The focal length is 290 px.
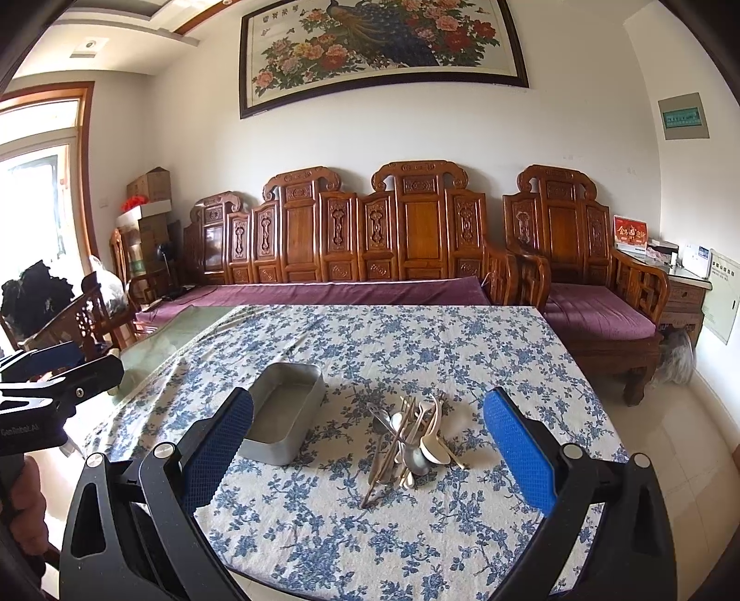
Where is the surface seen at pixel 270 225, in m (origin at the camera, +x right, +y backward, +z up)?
(-0.608, -1.645, 0.541)

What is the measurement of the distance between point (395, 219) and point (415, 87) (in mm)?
816

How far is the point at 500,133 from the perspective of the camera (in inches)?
47.92

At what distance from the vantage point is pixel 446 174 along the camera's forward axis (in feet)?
4.440

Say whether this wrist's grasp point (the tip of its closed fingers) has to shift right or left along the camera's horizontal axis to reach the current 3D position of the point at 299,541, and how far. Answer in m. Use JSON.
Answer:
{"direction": "left", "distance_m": 0.086}

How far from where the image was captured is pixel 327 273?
5.289 ft

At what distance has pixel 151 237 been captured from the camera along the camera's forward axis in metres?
1.612

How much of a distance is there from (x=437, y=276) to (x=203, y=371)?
120.3 cm

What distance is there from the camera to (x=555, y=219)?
1249 millimetres

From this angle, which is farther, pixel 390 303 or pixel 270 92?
pixel 270 92

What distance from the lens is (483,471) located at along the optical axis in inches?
13.24

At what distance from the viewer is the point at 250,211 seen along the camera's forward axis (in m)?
1.667

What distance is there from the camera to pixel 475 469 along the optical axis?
342mm

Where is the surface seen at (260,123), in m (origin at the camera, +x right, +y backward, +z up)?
(-0.708, -1.467, 1.234)

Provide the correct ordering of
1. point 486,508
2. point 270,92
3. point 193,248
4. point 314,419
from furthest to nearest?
point 193,248 → point 270,92 → point 314,419 → point 486,508

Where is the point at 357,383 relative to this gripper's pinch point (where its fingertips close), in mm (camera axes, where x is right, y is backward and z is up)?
(-23, -431, -108)

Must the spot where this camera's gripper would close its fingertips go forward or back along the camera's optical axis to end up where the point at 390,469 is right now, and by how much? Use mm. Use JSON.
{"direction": "forward", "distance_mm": 236}

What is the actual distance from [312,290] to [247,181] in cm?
93.3

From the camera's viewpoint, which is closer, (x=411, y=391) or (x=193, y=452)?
(x=193, y=452)

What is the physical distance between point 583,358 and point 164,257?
2.395 metres

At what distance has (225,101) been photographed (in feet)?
4.691

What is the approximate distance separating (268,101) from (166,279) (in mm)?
1396

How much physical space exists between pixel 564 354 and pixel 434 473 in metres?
0.450

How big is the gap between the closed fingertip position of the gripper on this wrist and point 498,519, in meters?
0.305

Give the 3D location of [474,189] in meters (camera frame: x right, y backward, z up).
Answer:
(0.580, -1.378, 0.671)

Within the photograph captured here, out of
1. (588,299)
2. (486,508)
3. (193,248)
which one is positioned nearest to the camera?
(486,508)

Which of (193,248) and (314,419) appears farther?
(193,248)
